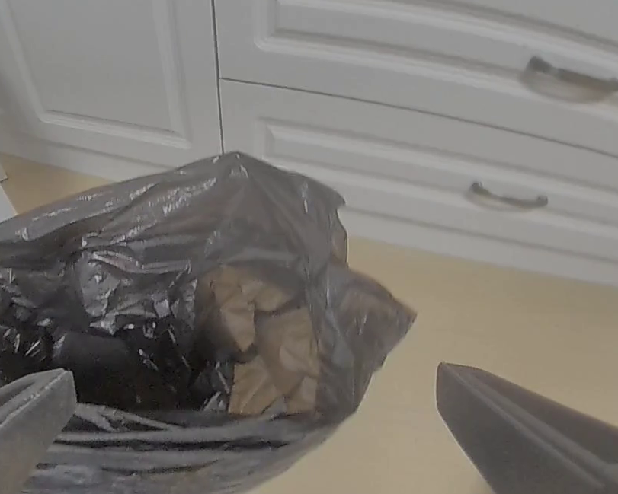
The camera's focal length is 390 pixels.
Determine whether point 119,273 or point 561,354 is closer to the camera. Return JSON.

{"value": "point 119,273"}

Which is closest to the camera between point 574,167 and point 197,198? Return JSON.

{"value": "point 197,198"}

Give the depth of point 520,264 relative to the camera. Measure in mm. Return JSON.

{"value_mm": 631}

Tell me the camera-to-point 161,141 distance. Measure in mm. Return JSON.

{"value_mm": 555}

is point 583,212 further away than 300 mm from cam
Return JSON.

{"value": true}

